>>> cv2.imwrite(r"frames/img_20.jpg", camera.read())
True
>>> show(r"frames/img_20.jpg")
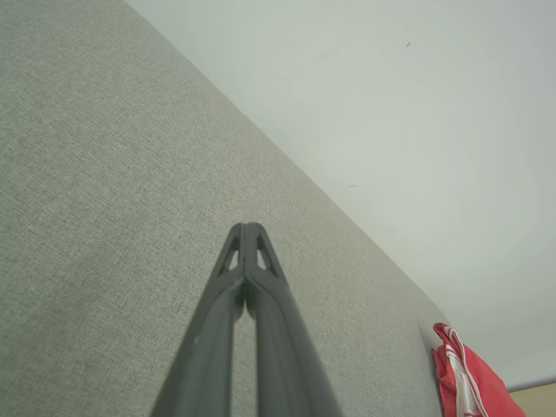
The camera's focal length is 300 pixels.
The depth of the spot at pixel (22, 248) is 13 cm.
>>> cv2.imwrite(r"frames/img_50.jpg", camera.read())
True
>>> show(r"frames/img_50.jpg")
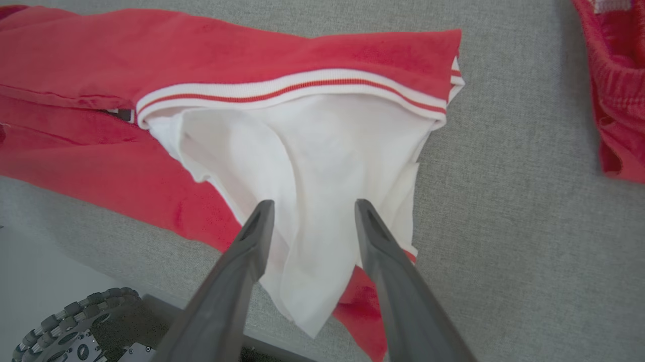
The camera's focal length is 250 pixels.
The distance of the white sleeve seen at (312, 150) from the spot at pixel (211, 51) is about 9 cm.
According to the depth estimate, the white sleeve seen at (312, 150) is 12 cm from the camera.
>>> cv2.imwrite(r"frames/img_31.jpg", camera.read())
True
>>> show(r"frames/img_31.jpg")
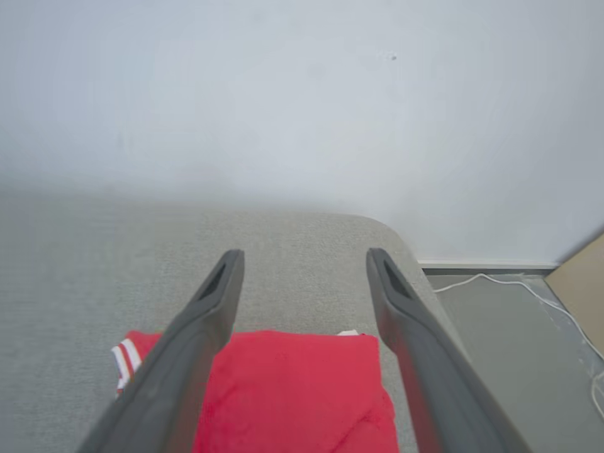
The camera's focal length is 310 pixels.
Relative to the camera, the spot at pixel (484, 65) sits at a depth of 48 cm.
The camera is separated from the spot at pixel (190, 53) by 39 cm.
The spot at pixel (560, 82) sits 52 cm from the camera.
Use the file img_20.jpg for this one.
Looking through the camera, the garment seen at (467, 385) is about 41 cm away.
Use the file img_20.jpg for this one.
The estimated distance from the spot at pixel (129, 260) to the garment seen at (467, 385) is 45 cm.
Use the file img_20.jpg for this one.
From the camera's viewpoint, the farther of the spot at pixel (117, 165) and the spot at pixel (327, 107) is the spot at pixel (327, 107).
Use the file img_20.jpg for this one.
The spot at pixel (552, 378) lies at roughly 112 cm from the camera.
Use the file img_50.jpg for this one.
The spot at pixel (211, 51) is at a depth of 15 cm.
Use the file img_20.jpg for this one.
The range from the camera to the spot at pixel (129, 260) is 17 cm.
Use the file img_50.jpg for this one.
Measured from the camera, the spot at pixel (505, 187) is 13 cm away.
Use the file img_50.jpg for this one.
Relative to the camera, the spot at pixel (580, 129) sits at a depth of 13 cm.
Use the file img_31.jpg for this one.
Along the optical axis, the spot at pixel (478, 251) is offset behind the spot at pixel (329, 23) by 48 cm.
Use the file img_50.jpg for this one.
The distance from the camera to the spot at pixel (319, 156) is 12 cm.
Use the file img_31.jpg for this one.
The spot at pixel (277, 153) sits 54 cm from the camera.
